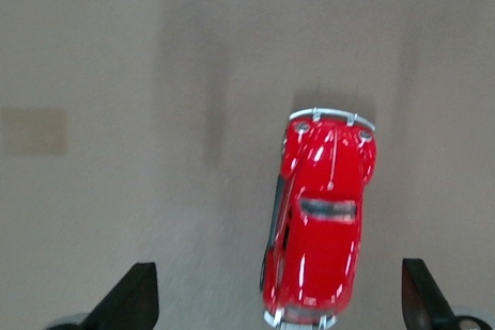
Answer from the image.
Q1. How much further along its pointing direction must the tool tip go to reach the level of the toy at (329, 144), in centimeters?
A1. 3.3 centimeters or so.

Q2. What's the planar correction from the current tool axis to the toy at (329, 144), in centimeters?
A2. Go 2.0 centimeters to the right and 4.5 centimeters up.

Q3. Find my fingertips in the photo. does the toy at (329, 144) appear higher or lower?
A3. In the photo, the toy at (329, 144) appears higher than the fingertips.

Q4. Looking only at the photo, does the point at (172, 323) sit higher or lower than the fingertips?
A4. The point at (172, 323) is lower in the photo.

